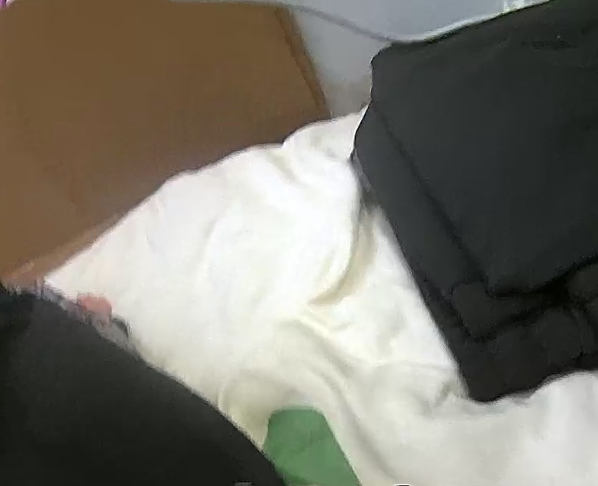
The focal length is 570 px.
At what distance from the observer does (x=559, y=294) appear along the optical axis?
0.208 m

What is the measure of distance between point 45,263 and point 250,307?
30.3 cm

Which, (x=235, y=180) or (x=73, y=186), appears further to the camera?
(x=73, y=186)

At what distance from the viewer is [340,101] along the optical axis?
465 millimetres

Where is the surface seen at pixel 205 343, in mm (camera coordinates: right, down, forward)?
(-49, 52, 296)

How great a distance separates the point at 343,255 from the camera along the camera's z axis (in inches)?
11.75

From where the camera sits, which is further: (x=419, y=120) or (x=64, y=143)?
(x=64, y=143)

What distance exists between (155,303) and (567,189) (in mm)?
242

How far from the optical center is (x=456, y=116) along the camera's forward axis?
30.6cm

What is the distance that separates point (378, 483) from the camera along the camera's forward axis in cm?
19.7

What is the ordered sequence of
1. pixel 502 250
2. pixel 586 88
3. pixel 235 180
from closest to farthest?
pixel 502 250 < pixel 586 88 < pixel 235 180

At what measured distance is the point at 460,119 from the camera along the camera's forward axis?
0.987 feet

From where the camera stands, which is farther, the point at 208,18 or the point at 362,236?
the point at 208,18

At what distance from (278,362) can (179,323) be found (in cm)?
9.1

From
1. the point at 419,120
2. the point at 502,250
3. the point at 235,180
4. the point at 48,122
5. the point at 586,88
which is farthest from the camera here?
the point at 48,122

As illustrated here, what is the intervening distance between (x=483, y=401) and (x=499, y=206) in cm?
8.6

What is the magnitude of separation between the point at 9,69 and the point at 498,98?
0.372 meters

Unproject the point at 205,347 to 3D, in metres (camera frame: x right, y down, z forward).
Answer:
(-0.049, 0.054, 0.294)

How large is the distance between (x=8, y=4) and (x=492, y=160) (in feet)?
1.231

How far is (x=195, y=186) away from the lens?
40.7 centimetres

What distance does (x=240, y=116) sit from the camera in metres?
0.463

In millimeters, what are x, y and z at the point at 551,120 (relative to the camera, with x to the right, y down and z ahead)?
(125, -67, 267)

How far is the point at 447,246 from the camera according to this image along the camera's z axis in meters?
0.255
